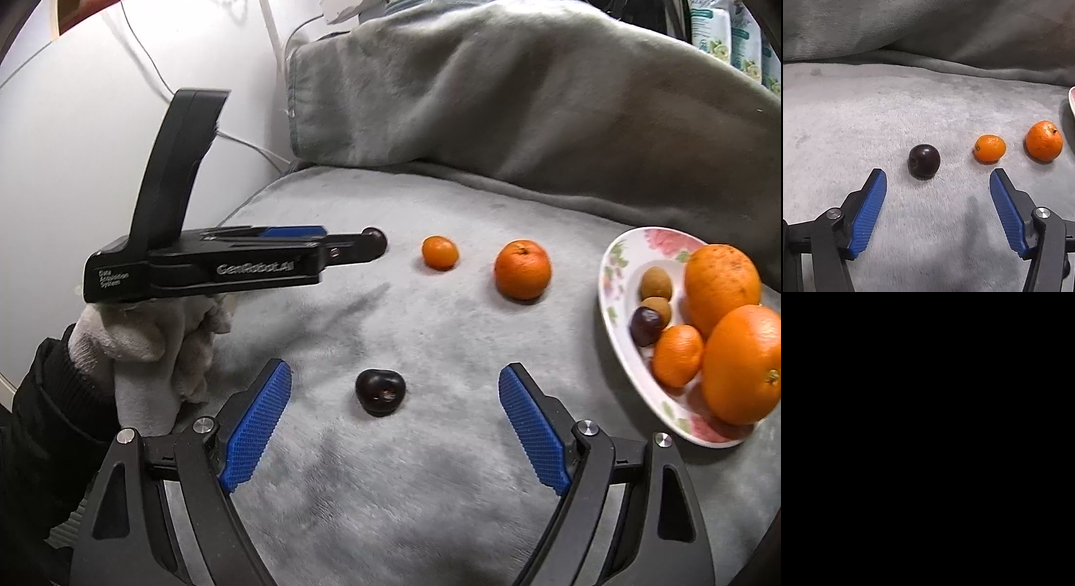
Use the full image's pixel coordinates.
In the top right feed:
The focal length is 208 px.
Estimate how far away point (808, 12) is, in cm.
17.4
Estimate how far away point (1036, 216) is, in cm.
7.2
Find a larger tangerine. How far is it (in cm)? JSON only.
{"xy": [1044, 141], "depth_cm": 17.8}
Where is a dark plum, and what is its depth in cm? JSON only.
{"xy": [924, 160], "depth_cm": 14.6}
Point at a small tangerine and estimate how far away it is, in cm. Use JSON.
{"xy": [989, 148], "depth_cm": 16.8}
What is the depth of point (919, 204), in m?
0.139
